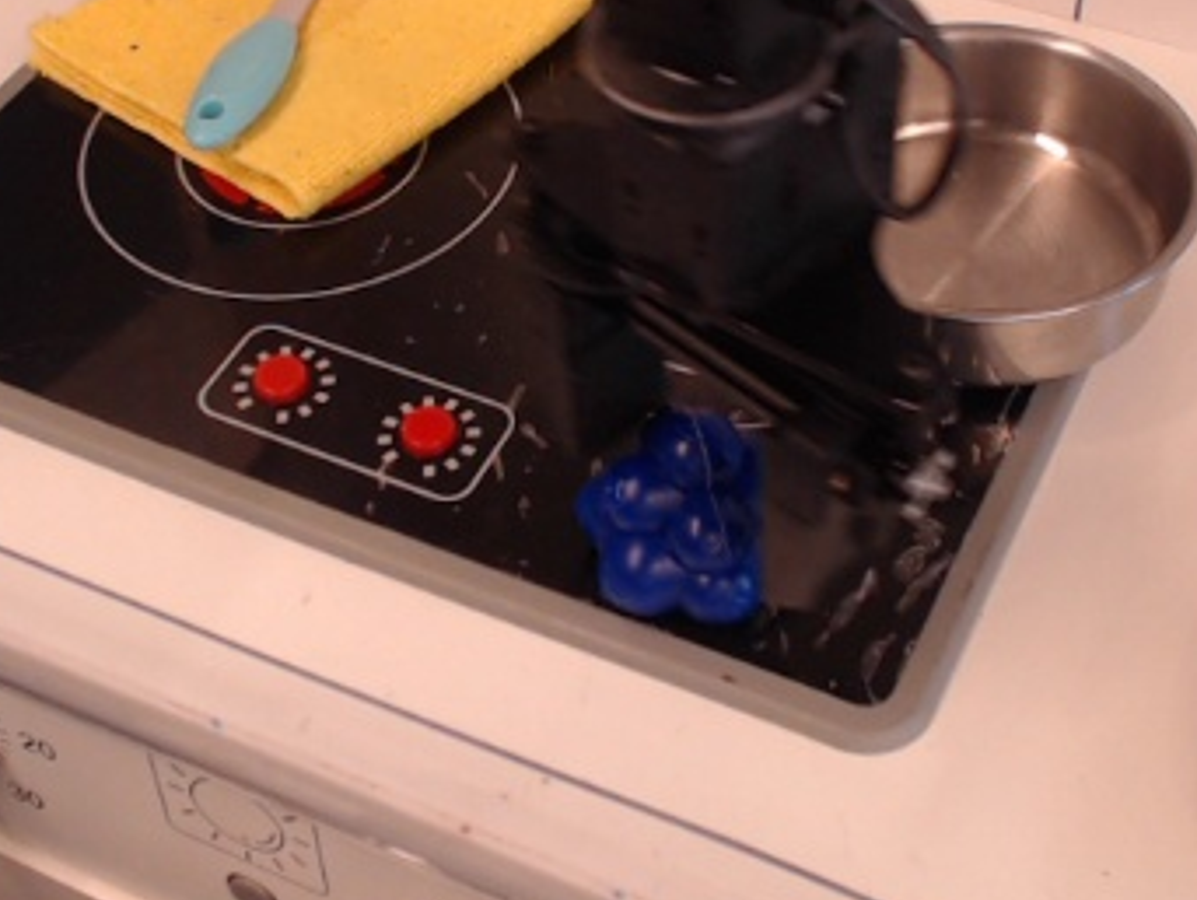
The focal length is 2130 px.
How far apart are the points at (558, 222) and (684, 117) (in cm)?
7.6
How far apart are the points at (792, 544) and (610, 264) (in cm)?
6.3
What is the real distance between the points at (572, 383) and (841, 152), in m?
0.081
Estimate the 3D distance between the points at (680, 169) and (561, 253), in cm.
5.4
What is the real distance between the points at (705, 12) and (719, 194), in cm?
3.4
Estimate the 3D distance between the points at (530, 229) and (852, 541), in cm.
8.5
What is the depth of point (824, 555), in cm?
38.0
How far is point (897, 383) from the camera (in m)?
0.349
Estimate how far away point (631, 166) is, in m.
0.362
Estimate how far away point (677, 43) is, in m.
0.335
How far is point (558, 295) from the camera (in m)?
0.399
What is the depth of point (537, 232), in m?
0.402
